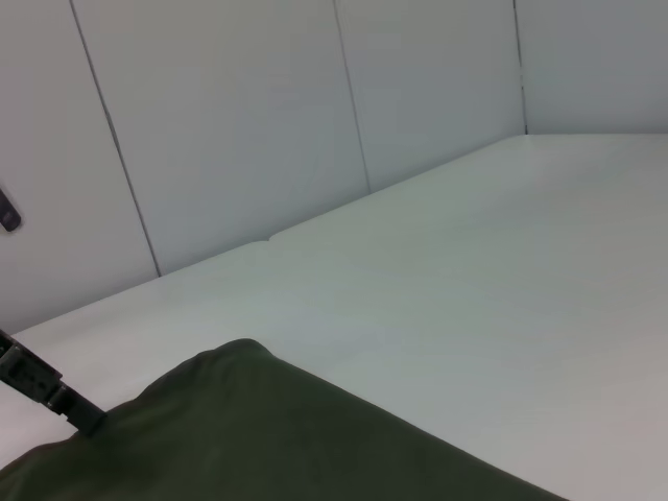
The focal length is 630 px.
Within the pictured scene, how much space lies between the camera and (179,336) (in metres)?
0.674

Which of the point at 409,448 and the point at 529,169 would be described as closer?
the point at 409,448

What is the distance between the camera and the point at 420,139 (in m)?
1.143

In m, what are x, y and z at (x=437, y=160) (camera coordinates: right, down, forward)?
(0.182, -0.172, 1.175)

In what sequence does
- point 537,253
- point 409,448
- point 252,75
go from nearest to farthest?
point 409,448 → point 537,253 → point 252,75

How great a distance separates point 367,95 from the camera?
3.481ft

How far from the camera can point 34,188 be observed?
79.4 centimetres

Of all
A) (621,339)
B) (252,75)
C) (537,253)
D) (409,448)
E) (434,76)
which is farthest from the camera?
(434,76)

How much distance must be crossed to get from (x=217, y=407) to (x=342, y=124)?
0.637 meters

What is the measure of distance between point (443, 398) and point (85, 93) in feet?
1.997

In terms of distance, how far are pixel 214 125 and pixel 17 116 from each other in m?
0.254

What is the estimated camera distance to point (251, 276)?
811 millimetres

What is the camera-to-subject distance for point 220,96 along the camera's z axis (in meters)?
0.911

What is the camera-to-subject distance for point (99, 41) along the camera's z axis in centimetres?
80.4

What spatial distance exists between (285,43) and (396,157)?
28.4 centimetres

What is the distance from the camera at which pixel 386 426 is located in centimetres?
44.2

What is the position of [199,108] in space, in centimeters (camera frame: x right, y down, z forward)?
(-19.8, -20.4, 89.6)

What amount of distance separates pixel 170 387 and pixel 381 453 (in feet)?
0.754

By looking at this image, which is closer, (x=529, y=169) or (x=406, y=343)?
(x=406, y=343)

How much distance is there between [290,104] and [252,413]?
0.602 metres

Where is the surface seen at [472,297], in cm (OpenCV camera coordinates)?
(12.8, 4.4, 61.1)

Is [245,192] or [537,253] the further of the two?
[245,192]

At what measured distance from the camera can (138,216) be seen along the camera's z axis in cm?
87.3
